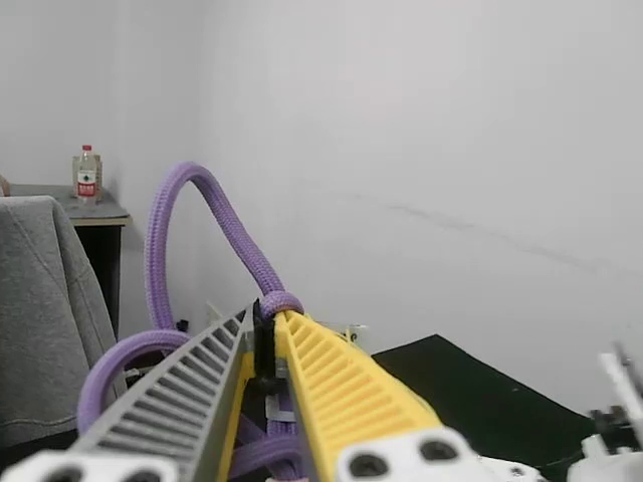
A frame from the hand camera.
[INFO] lens-to-small bottle at (86,174) distance: 177.0 centimetres
[INFO] dist the small bottle at (86,174) to point (63,67): 39.4 centimetres
[INFO] point (63,67) depth (from camera): 168.2 centimetres
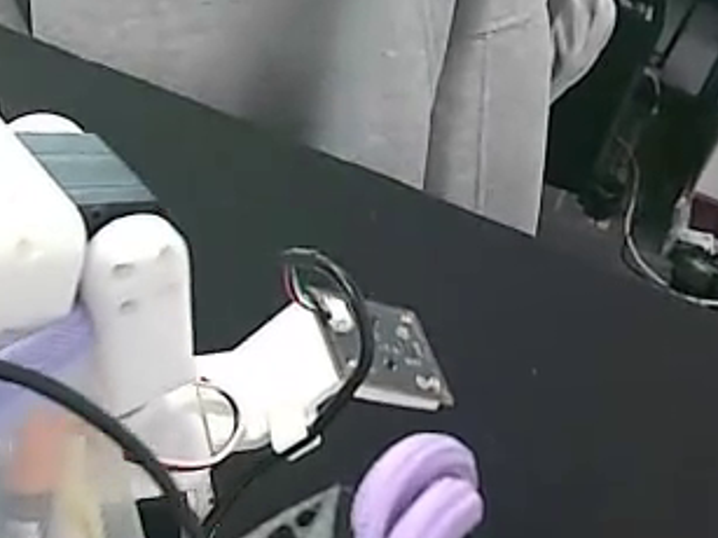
[INFO] lens-to-point (366,71) distance: 69.6 centimetres
[INFO] dist point (716,171) to point (312,26): 159.2 centimetres
[INFO] point (691,356) depth (from camera): 54.9 centimetres
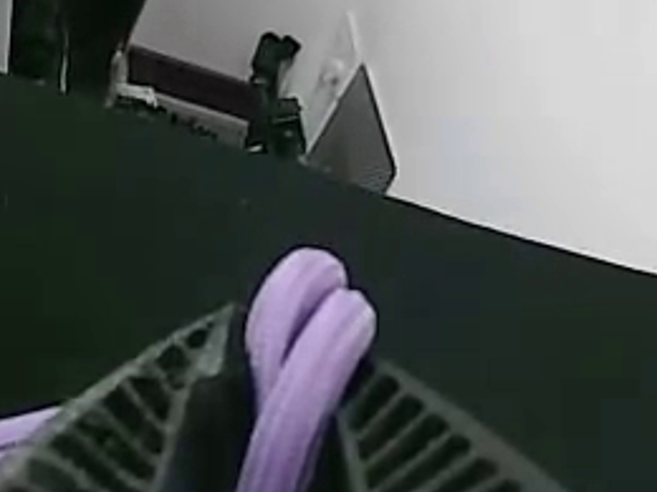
[INFO] lens-to-point (542,490) distance: 10.1 centimetres
[INFO] dist point (117,457) to point (276,485): 1.9 centimetres
[INFO] point (276,485) depth (from camera): 12.0 centimetres
